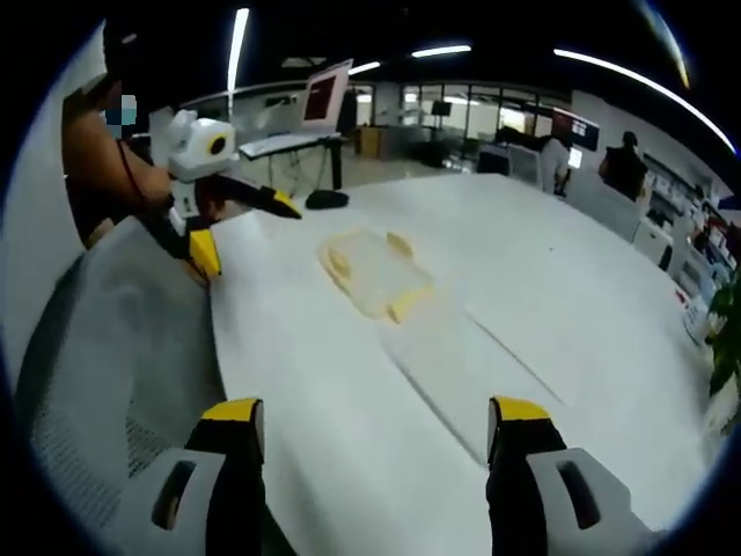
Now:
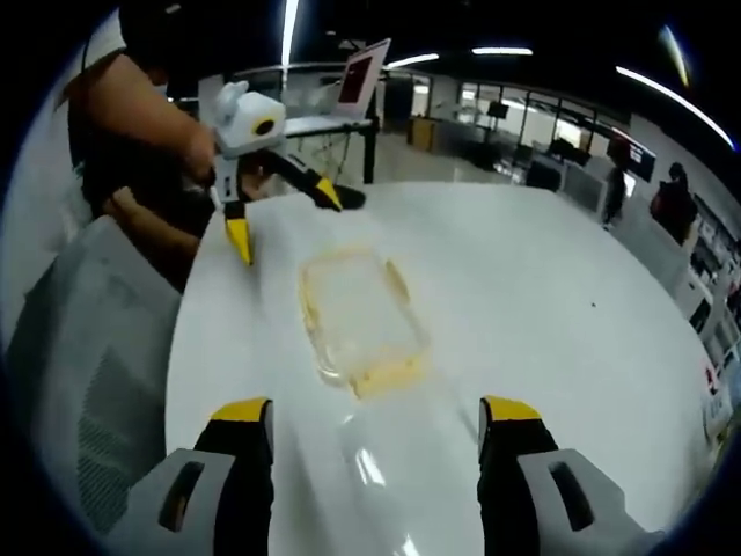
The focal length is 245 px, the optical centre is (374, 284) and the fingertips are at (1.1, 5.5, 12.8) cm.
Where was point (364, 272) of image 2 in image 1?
[369, 245]
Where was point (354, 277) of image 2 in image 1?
[363, 249]
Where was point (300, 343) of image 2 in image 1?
[336, 298]
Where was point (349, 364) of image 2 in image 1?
[381, 301]
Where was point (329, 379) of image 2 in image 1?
[369, 314]
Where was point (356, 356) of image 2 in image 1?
[384, 296]
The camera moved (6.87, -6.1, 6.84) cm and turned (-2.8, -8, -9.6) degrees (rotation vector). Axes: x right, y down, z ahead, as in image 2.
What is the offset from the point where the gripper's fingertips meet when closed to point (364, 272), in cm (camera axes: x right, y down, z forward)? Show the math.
Match in image 1: (369, 245)
Lens distortion: small
Corrected for the turn = (369, 245) rotated by (2.8, 8, 9.6) degrees = (411, 235)
Shift in x = 411 - 364 = 47 px
Pixels from centre = 411 - 374 = 37 px
Depth = (focal length · move right - pixels from centre · move ahead) / shift = (245 · 6.87 - 37 · 6.84) / 47 = (1683.15 - 253.08) / 47 = 1430.07 / 47 = 30.4 cm
Right of the camera = (x - centre x) · depth / focal length = (364 - 374) · 30.4 / 245 = -1.2 cm
Down from the camera = (y - centre y) · depth / focal length = (272 - 284) · 30.4 / 245 = -1.5 cm
Offset = (right, down, depth) - fingertips = (-1.2, -1.5, 30.4) - (1.1, 5.5, 12.8) = (-2.3, -7.0, 17.6) cm
Between the fingers? no
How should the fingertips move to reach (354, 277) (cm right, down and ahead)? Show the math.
Match in image 1: (363, 249)
Lens distortion: small
Corrected for the turn = (363, 249) rotated by (2.8, 8, 9.6) degrees = (404, 238)
Shift in x = 404 - 354 = 50 px
Pixels from centre = 404 - 374 = 30 px
Depth = (focal length · move right - pixels from centre · move ahead) / shift = (245 · 6.87 - 30 · 6.84) / 50 = (1683.15 - 205.2) / 50 = 1477.95 / 50 = 29.6 cm
Right of the camera = (x - centre x) · depth / focal length = (354 - 374) · 29.6 / 245 = -2.4 cm
Down from the camera = (y - centre y) · depth / focal length = (277 - 284) · 29.6 / 245 = -0.8 cm
Offset = (right, down, depth) - fingertips = (-2.4, -0.8, 29.6) - (1.1, 5.5, 12.8) = (-3.5, -6.3, 16.8) cm
Between the fingers? no
